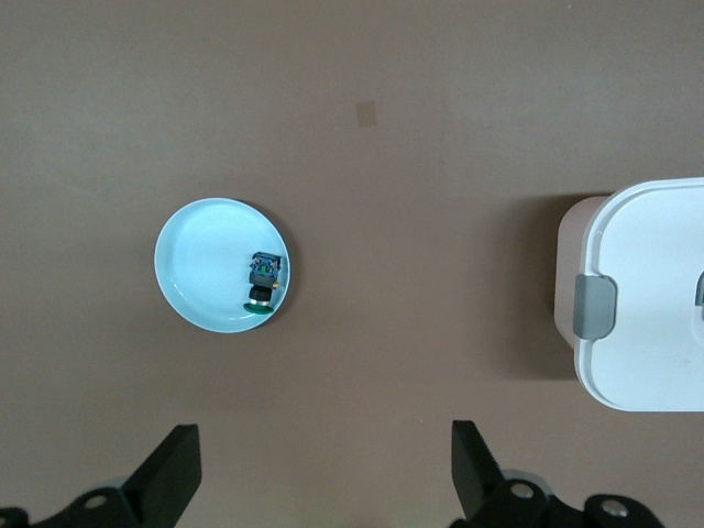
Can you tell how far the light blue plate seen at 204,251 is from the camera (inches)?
Around 22.9 inches
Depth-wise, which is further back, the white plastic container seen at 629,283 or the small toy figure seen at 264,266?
The small toy figure
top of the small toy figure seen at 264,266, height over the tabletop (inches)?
Around 1.3 inches
